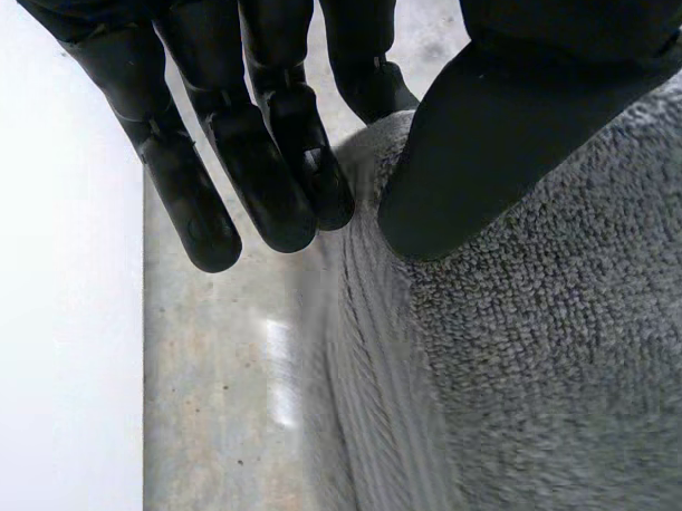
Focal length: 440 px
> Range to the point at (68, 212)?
I'd estimate 0.541 m.
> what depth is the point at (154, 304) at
Close to 0.652 m.
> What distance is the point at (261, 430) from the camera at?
It's 0.547 m away.
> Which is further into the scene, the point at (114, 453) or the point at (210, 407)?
Farther: the point at (210, 407)
